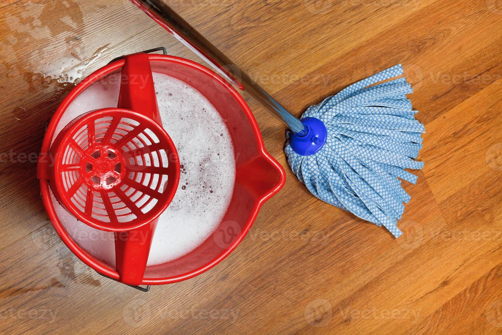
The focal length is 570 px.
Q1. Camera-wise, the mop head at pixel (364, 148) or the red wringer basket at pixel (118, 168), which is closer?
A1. the red wringer basket

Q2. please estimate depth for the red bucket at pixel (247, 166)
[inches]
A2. about 30.3 inches

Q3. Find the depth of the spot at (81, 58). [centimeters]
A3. about 82.9 centimeters

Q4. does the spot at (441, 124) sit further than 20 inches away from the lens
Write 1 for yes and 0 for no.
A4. 1

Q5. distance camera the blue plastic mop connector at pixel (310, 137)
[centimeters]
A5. about 83.5 centimeters

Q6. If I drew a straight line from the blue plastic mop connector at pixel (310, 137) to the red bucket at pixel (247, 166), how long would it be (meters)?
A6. about 0.120 meters

